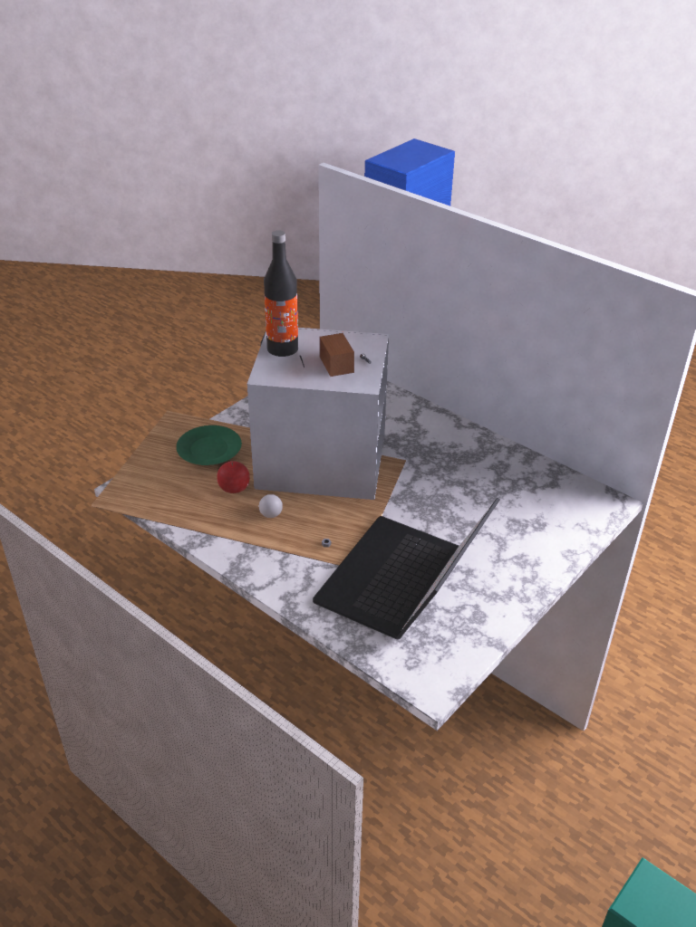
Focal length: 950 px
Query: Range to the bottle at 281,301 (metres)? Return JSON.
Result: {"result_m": 2.19}
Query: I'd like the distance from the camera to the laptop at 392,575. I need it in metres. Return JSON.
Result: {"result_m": 2.15}
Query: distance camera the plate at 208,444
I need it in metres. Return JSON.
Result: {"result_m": 2.52}
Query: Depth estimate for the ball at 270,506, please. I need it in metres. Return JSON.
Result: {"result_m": 2.27}
